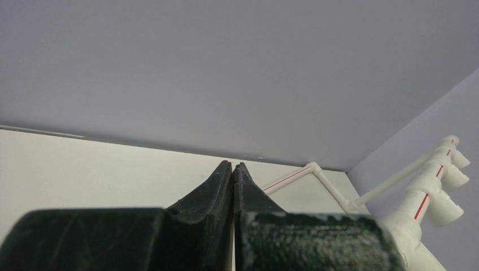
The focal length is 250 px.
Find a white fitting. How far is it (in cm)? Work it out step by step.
Pixel: (444, 212)
Edges: (432, 201), (452, 221)
Span in pixels = sqrt((452 - 432)^2 + (221 - 201)^2) = 28 px
Physical span ≈ 3.1 cm
Distance = focal length * physical span / span in pixels = 250 * 3.1 / 28 = 27.7 cm
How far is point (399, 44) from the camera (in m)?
0.590
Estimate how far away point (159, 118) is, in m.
0.573
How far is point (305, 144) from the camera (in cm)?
81.3
